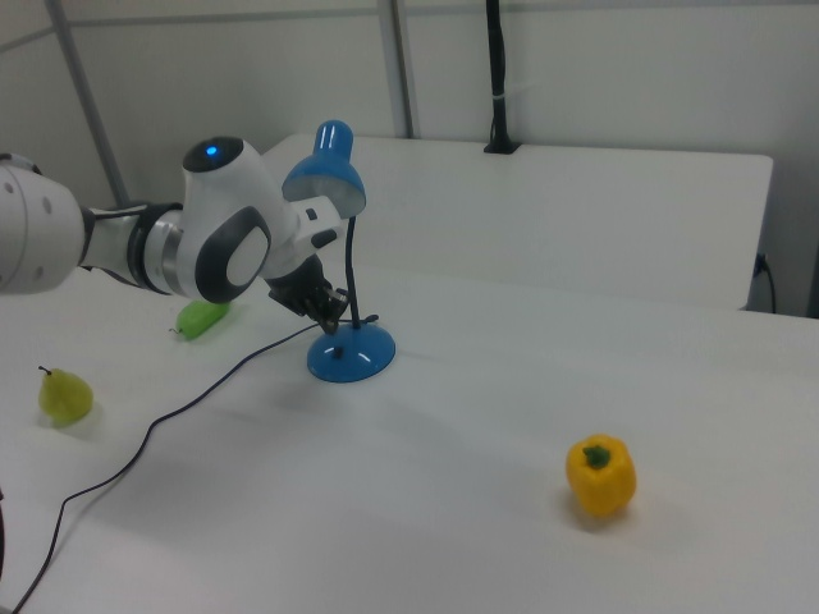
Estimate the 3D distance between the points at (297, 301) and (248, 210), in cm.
21.9
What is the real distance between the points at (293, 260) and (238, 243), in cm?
12.3
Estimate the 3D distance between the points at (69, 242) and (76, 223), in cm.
1.8
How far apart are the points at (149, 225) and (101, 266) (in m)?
0.07
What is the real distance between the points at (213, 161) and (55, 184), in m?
0.20
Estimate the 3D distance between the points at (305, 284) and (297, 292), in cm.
1.5
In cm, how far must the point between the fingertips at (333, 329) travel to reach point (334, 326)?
2.4
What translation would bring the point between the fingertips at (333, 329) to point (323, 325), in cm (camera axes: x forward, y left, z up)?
-2.4, 1.2, 0.6
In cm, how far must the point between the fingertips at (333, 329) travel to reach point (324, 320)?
4.8
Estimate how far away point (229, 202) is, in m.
0.84
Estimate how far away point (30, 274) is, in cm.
62.8
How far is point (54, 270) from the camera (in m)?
0.65
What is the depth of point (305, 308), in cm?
106.1
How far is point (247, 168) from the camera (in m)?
0.84
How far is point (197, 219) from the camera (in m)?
0.82
